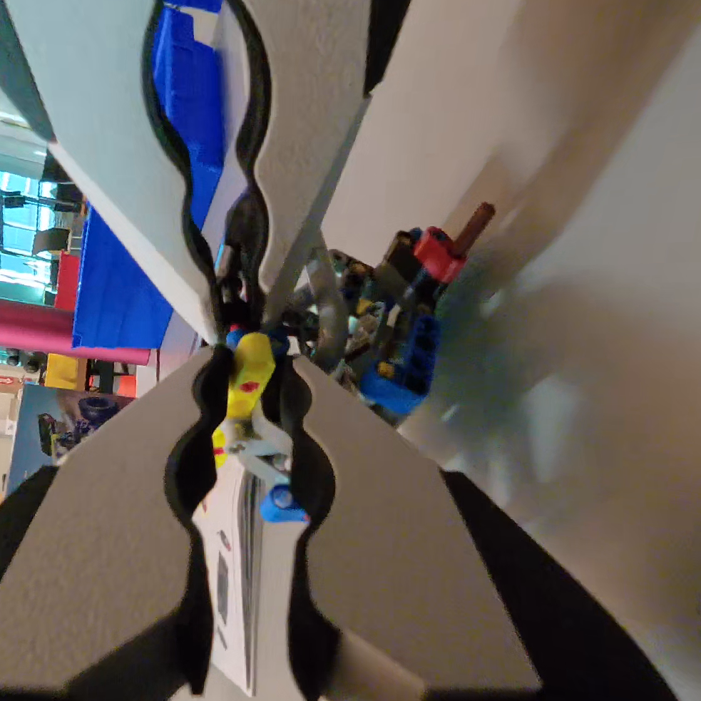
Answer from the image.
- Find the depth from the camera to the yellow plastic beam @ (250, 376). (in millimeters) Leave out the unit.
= 133
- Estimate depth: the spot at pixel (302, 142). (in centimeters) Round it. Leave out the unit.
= 12
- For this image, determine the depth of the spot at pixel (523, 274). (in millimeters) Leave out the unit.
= 168
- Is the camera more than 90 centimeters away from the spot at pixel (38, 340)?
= no
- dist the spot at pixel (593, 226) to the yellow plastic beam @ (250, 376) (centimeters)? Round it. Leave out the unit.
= 9
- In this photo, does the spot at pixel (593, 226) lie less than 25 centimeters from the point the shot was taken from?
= yes
